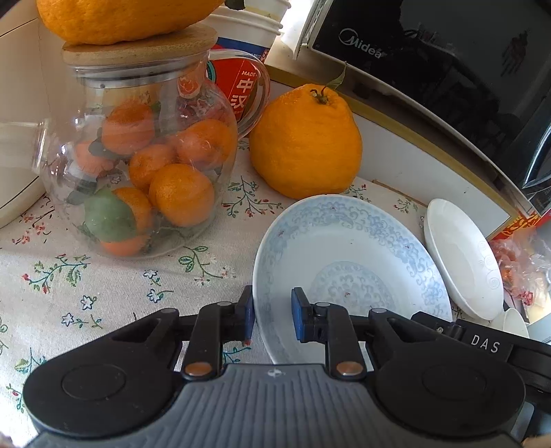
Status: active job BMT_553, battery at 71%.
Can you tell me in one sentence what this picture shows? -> A black gripper is in front of a table with a floral-patterned cloth, holding a pale blue-rimmed dish, a glass jar of orange fruit, a large orange fruit and other kitchen items.
I wonder if pixel x=205, y=89 is further away from the camera than pixel x=366, y=324. -> Yes
How far is pixel x=205, y=89 away from the blue-patterned plate located at x=344, y=248? Answer in centimeters. No need to be exact. -> Roughly 16 cm
Which object, pixel x=106, y=133 or the blue-patterned plate located at x=344, y=248, has more distance to the camera? -> The blue-patterned plate located at x=344, y=248
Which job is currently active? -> The active job is BMT_553.
how far away is pixel x=118, y=313 from the camera in this shot
Answer in centimeters. No need to be exact. -> Roughly 13 cm
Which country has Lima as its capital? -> Lima is the capital of Peru.
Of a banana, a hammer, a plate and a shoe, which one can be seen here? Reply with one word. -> Plate
